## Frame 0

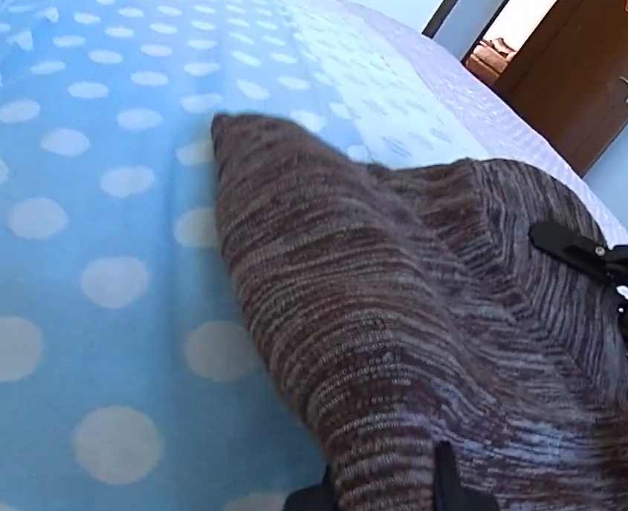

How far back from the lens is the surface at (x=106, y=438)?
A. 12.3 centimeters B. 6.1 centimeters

A

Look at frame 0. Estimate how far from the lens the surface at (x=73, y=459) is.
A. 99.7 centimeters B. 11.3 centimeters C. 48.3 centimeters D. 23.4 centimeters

B

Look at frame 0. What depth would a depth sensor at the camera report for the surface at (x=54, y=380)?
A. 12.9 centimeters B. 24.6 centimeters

A

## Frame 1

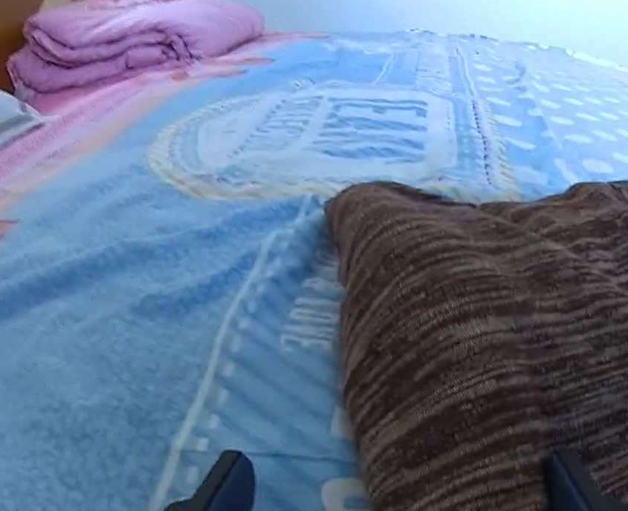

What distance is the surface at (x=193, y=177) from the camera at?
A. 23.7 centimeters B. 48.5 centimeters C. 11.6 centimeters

A

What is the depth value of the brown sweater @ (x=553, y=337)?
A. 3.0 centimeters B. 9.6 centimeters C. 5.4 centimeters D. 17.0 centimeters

B

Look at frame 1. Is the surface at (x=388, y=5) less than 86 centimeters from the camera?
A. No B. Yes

A

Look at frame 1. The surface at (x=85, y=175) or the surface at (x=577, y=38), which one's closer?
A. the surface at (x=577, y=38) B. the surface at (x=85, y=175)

B

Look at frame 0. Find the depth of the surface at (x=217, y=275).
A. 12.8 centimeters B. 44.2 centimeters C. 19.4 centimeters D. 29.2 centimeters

C

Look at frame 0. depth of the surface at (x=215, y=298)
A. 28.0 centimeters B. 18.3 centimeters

B

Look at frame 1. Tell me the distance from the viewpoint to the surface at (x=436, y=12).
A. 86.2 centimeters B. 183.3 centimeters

B

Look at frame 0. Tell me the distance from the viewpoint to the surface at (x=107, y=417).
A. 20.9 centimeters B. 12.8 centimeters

B

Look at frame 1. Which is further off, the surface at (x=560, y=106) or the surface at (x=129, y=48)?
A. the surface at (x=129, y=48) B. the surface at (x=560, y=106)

A

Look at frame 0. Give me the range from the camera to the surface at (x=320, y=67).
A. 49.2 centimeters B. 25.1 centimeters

A

